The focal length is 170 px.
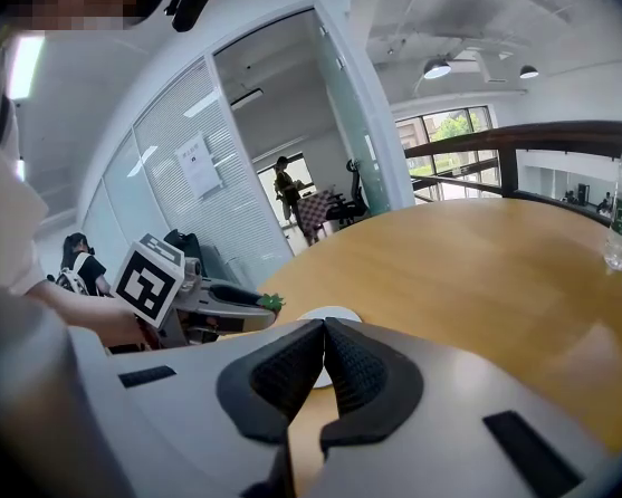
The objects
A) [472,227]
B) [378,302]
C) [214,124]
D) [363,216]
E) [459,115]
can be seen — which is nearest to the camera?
[378,302]

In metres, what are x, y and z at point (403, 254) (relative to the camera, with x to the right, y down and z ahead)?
(0.226, 0.015, 0.378)

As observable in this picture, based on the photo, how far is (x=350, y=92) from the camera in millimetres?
899

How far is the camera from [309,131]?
3.151m

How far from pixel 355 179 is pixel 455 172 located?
12.347ft

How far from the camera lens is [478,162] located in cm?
304.6

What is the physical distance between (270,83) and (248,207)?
299.3 cm

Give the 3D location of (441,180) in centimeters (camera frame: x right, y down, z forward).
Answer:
(77.7, -40.2, 78.7)

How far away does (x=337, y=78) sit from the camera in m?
0.989

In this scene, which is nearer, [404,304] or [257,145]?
[404,304]

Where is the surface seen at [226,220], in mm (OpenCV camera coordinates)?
(-714, -229, 1340)

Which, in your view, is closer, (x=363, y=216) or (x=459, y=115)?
(x=363, y=216)

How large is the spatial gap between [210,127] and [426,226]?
5.055 feet

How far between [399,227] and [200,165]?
1491 mm

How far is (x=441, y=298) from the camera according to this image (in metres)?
0.228

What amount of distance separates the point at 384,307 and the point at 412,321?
2.22 inches

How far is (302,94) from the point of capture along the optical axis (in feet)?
9.135

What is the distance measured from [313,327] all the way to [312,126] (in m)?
4.021

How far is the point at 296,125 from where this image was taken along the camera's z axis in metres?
3.115

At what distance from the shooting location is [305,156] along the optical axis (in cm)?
349.7

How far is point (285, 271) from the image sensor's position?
22.74 inches

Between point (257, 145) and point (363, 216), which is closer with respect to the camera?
point (363, 216)

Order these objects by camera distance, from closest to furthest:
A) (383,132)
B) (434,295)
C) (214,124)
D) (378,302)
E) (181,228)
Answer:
(434,295) → (378,302) → (383,132) → (214,124) → (181,228)
